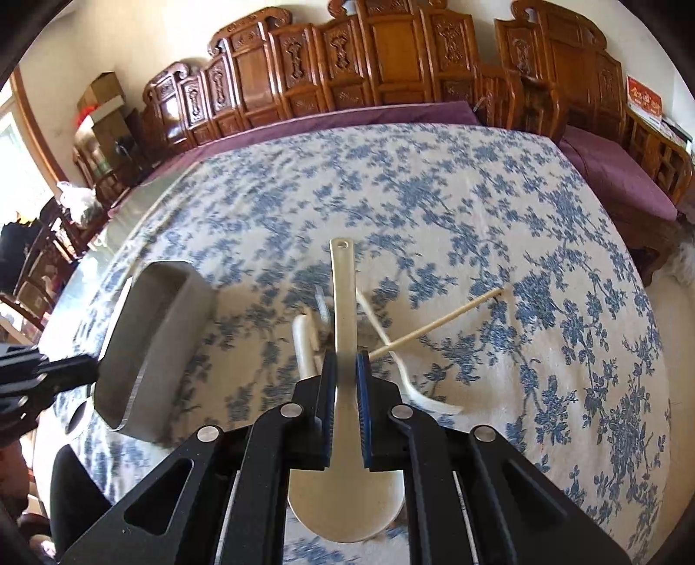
Guess how far the white soup spoon at (x=343, y=304) is from the lens. Use millimeters. A rough figure will do. 124
Guess how far the point at (x=442, y=230) is from the lens. Use millimeters. A rough figure will do. 288
Guess how far the point at (x=516, y=120) is from the lens. Use millimeters. A rough figure will do. 459
Guess how far the point at (x=412, y=211) is from the lens. Use millimeters. A rough figure will do. 317
Guess how far the point at (x=475, y=297) is from the lens. Use millimeters. A rough figure will do. 231
